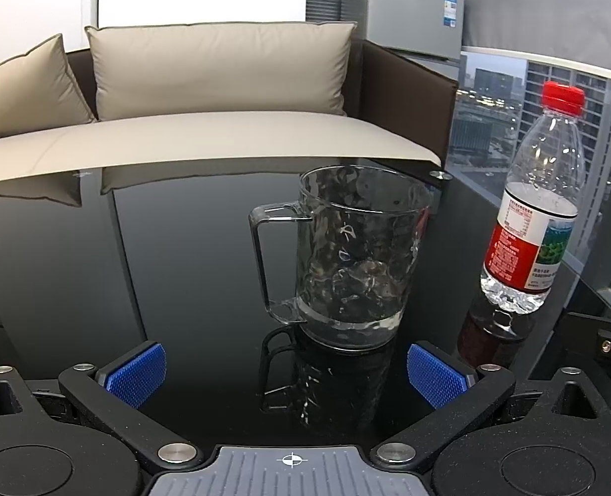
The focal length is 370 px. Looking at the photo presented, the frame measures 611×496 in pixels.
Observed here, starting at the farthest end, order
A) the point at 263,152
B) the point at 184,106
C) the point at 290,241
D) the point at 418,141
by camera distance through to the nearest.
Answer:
the point at 184,106 > the point at 418,141 > the point at 263,152 > the point at 290,241

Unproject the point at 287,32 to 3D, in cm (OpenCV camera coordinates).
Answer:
(-5.8, -78.7, 120.5)

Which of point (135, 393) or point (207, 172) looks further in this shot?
point (207, 172)

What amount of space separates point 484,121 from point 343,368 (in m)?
1.741

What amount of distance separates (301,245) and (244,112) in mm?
1162

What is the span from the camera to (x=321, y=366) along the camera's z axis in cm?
22.5

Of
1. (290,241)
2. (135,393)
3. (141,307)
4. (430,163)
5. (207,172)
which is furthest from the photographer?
(430,163)

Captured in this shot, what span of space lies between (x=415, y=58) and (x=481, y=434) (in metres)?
1.770

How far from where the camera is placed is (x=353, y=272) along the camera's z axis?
0.672ft

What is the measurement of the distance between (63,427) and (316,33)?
1.433 metres

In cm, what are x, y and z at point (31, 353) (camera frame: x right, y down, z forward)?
(-19.5, 7.4, 20.6)

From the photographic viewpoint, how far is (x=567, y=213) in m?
0.221

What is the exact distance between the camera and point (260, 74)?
121.8 cm

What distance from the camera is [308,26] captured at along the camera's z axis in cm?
123.0

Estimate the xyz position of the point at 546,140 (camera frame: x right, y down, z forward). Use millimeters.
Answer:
(172, -77, 218)

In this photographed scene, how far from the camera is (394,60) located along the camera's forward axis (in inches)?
44.26

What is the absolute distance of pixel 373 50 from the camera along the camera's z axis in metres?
1.296

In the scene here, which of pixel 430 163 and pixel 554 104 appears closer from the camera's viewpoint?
pixel 554 104

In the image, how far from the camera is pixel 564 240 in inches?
9.11

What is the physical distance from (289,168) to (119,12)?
1412 millimetres

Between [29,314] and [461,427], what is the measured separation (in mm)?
310

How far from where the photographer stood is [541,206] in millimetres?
224

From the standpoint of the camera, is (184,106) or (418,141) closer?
(418,141)
